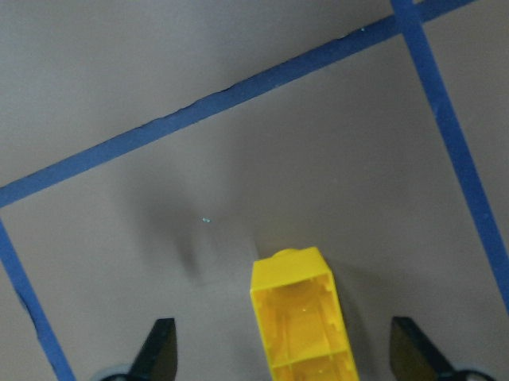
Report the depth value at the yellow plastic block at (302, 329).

About 156 mm.

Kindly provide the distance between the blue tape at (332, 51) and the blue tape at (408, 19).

About 39 mm.

